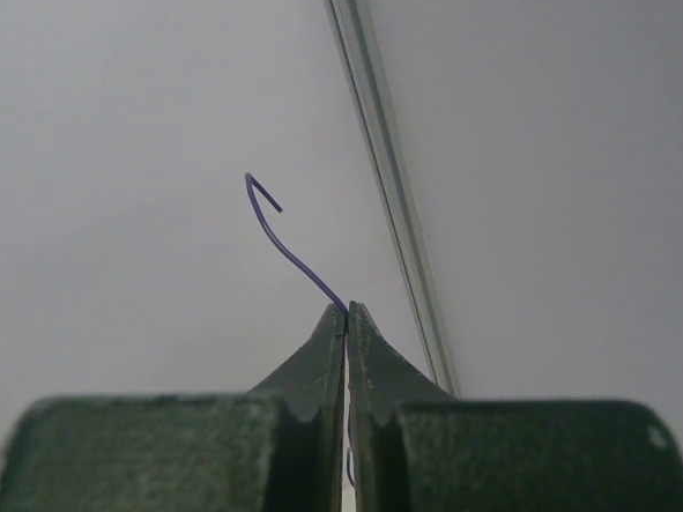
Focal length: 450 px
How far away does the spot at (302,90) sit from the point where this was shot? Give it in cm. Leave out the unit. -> 48.4
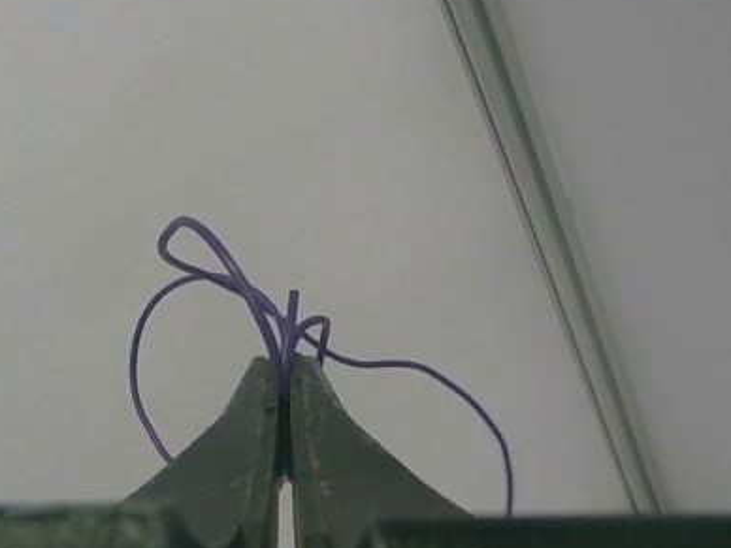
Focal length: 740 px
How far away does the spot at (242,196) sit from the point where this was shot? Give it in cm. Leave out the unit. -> 55.7
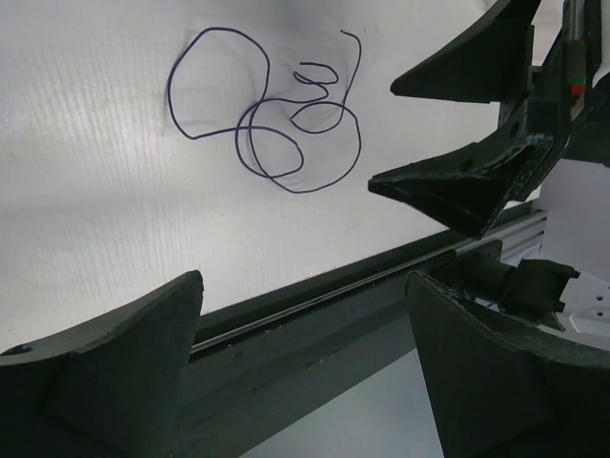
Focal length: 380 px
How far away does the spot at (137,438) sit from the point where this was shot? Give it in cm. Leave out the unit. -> 9.2
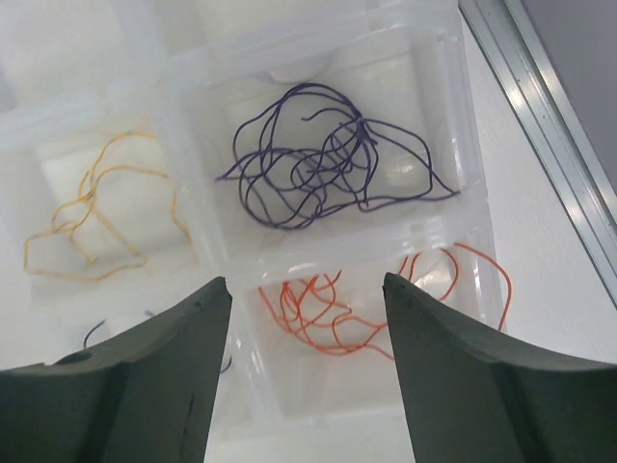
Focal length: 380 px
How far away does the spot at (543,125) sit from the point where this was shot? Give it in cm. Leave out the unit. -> 28.1
